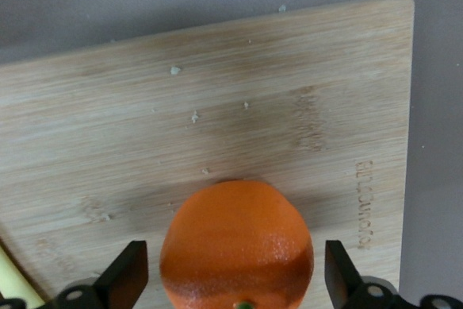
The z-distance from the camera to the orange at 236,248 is 12.7 centimetres.
